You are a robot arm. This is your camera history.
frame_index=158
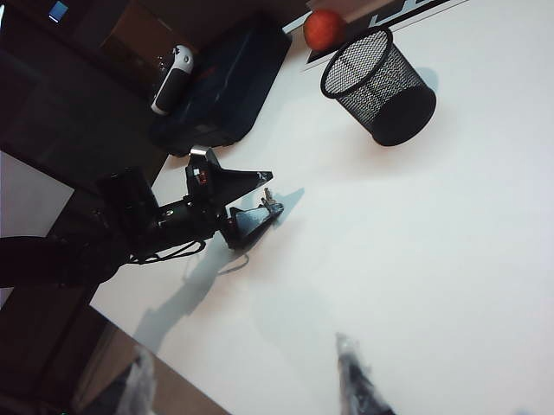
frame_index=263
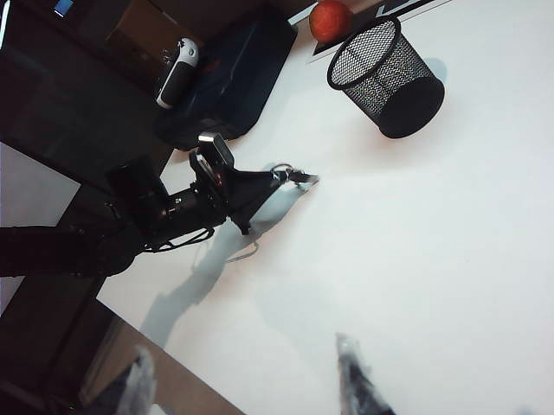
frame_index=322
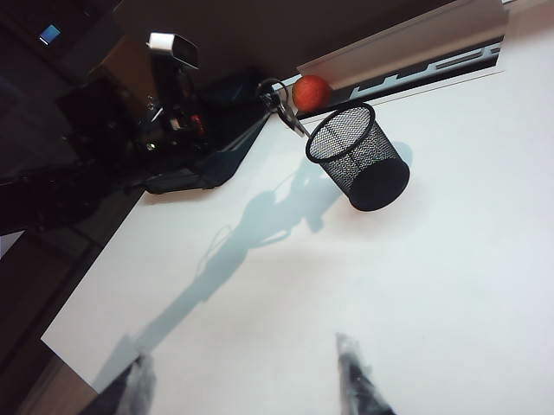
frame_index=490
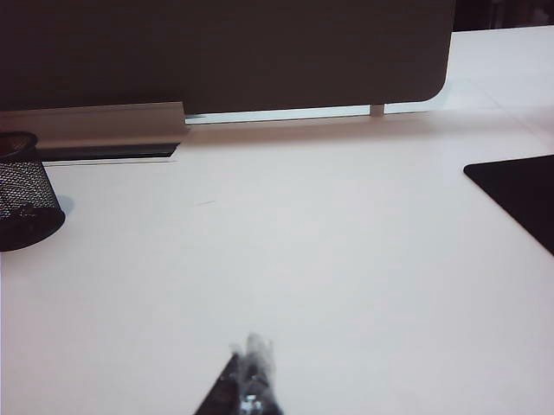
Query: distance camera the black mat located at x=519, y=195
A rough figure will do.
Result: 0.42 m
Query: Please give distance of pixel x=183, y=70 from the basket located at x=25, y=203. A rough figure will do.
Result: 0.33 m
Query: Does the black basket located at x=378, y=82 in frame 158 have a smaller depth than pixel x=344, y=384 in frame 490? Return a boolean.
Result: false
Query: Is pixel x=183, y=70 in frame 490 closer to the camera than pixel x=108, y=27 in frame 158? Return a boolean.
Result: true
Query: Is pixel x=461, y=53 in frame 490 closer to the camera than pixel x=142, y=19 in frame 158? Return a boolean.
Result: true
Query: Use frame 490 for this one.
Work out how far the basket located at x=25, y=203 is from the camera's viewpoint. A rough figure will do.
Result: 0.41 m
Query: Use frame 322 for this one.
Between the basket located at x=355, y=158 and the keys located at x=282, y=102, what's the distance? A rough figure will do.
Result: 0.10 m
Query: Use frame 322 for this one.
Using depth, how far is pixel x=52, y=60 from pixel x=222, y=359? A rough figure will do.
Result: 3.07 m
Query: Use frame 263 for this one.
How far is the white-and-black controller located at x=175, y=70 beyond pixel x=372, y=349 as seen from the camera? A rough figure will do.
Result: 0.51 m
